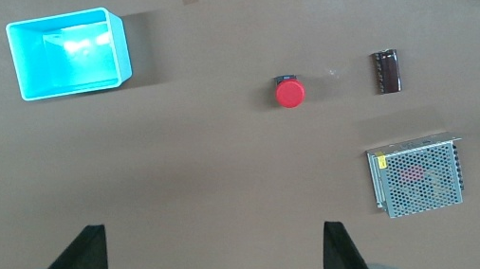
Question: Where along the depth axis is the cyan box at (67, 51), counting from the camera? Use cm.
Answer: 56.9 cm.

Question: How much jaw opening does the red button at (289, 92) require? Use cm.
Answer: Approximately 4.0 cm.

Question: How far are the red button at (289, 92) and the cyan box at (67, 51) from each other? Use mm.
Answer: Just about 349 mm.

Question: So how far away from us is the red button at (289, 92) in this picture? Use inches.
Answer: Somewhere near 19.3 in.

